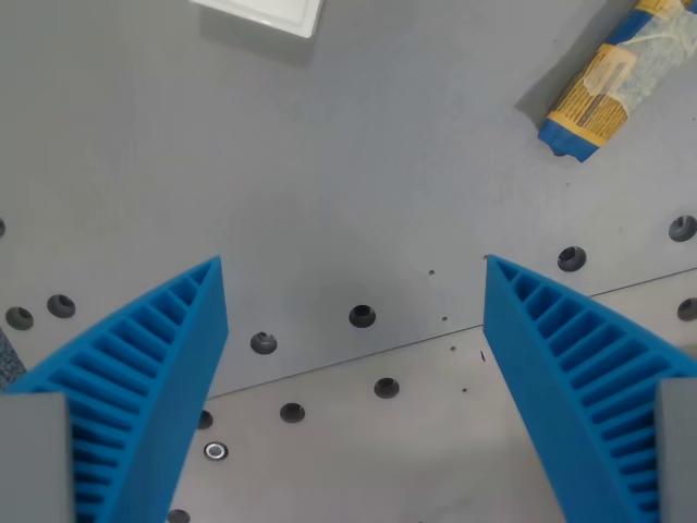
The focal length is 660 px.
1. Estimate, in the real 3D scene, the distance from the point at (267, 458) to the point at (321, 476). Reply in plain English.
The straight-line distance between the point at (267, 458) and the point at (321, 476) is 0.044 meters.
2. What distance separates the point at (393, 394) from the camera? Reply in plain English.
The point at (393, 394) appears at a camera distance of 0.471 meters.
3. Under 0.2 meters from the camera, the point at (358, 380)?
no
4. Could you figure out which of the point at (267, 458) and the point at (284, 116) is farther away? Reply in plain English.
Measured from the camera, the farther of the point at (267, 458) and the point at (284, 116) is the point at (267, 458).
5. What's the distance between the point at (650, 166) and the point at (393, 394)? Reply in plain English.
A straight line from the point at (650, 166) to the point at (393, 394) would be 0.226 meters long.
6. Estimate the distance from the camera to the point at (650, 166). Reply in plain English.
From where the picture was taken, the point at (650, 166) is about 0.403 meters away.
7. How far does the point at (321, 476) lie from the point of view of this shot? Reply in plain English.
Looking through the camera, the point at (321, 476) is about 0.501 meters away.
